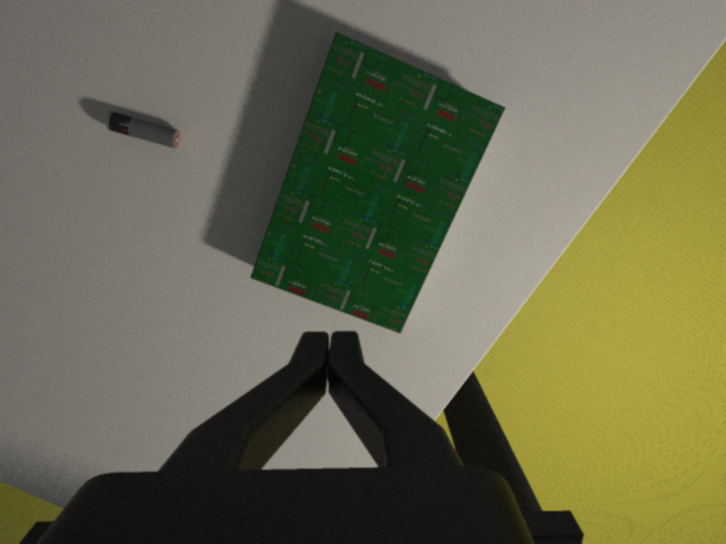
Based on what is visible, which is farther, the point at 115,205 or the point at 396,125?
the point at 115,205

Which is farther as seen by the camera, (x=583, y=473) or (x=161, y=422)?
(x=583, y=473)

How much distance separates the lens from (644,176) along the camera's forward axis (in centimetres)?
104.7

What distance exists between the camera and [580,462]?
1.277 metres

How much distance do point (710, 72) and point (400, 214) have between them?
105.4cm

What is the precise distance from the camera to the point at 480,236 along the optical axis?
0.374 m

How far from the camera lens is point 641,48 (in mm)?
334

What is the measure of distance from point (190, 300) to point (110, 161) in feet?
0.417

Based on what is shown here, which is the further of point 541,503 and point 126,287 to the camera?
point 541,503

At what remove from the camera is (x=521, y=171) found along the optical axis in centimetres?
35.9

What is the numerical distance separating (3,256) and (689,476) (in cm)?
166.1

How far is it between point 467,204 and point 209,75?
8.77 inches

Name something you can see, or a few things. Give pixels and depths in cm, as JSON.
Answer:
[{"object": "book", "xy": [373, 184], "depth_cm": 33.3}, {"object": "battery", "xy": [142, 129], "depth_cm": 33.3}]

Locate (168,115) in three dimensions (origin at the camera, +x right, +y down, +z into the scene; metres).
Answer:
(-0.149, -0.120, 0.344)

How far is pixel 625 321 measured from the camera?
1.153 metres

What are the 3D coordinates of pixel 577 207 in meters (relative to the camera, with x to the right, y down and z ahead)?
(0.176, -0.053, 0.367)

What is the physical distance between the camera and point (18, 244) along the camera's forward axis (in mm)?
371

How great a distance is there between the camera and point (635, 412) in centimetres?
123.1
